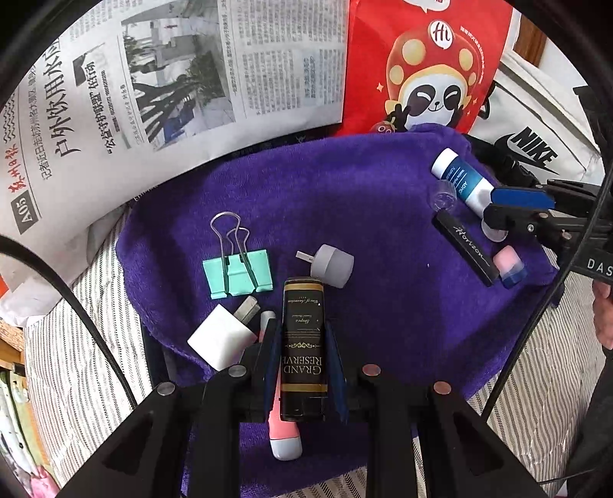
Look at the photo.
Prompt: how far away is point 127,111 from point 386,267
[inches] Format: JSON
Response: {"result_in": 8.0}

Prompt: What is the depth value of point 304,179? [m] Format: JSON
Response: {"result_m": 0.184}

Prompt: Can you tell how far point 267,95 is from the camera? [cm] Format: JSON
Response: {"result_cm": 13.2}

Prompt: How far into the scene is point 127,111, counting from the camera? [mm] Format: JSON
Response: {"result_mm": 89}

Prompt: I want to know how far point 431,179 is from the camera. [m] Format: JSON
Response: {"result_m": 0.205}

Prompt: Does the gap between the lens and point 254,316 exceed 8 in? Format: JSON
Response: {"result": false}

